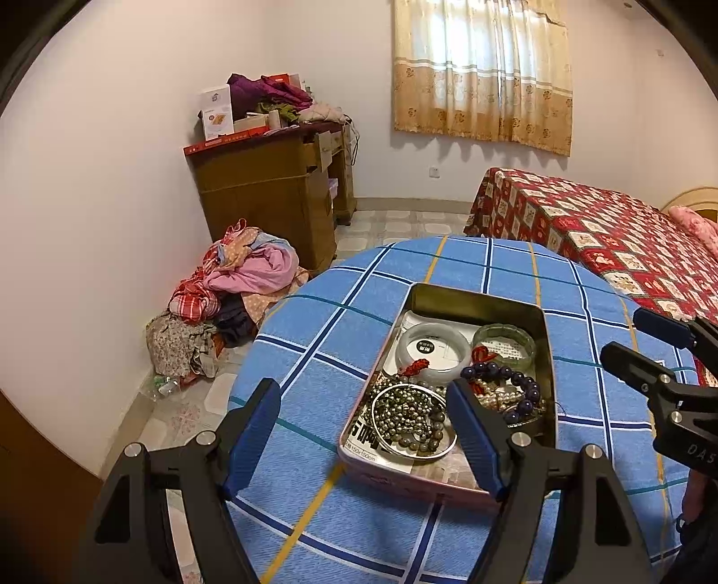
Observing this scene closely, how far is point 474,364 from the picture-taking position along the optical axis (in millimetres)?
238

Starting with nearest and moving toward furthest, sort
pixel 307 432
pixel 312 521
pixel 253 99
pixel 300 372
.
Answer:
pixel 312 521 → pixel 307 432 → pixel 300 372 → pixel 253 99

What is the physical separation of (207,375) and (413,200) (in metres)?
1.999

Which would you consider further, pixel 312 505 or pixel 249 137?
pixel 249 137

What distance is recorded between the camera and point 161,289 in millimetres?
941

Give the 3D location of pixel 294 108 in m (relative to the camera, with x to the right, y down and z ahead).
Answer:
(-0.372, -1.096, 1.184)

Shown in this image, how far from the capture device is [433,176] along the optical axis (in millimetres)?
2026

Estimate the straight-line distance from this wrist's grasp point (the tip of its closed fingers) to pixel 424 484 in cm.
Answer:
7.9

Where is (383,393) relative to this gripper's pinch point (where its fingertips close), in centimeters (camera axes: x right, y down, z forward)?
(1.7, 3.1, 8.0)

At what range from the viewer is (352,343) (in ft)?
0.912

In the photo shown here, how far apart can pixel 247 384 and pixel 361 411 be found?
0.379 ft

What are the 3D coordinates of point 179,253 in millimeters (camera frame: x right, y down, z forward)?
(-825, -253, 1030)

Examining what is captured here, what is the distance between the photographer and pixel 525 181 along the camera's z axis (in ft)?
3.046

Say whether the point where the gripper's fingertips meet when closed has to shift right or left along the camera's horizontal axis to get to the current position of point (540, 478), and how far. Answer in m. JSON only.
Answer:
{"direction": "right", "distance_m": 0.048}

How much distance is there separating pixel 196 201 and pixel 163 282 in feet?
1.435

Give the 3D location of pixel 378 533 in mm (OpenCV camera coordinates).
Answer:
(11, 148, 139)

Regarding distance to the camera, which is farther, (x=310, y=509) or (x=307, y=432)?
(x=307, y=432)

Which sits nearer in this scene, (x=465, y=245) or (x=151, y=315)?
(x=465, y=245)

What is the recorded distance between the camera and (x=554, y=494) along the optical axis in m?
0.140

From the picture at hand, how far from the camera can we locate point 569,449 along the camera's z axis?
0.549 ft

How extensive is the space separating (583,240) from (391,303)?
0.562m

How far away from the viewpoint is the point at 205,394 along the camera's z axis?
3.022 feet

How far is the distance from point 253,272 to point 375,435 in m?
1.015

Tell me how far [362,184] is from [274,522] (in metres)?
2.347

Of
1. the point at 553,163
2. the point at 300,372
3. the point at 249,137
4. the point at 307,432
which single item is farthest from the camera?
the point at 553,163

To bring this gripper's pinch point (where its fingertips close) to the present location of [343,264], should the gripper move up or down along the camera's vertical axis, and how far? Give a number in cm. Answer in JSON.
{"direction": "up", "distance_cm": 10.1}

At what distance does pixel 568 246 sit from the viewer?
55.1 centimetres
